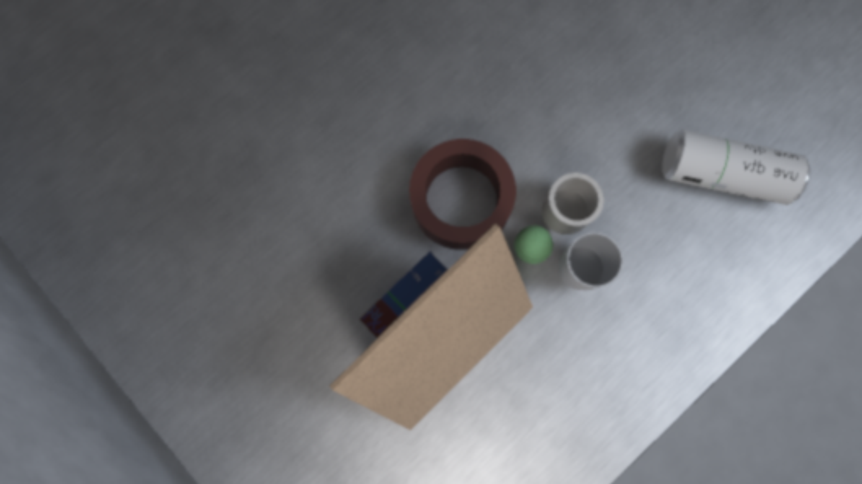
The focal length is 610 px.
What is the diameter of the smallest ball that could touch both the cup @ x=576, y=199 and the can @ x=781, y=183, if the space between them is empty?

About 7.9 centimeters.

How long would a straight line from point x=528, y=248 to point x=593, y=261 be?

About 7.8 centimeters.

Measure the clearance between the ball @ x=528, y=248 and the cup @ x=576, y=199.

About 0.9 centimeters.

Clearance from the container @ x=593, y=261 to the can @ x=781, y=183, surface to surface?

About 10.4 centimeters.

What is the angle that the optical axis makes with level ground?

About 80 degrees.

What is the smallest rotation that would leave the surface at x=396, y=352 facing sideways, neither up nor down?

About 23 degrees.

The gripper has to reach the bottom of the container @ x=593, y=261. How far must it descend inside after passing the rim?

About 5.9 centimeters.

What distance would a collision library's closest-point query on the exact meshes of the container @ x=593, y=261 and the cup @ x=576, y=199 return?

About 1.1 centimeters.

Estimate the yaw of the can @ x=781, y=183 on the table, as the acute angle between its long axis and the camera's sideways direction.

About 13 degrees.

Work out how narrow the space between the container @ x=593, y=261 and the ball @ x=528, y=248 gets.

About 1.1 centimeters.

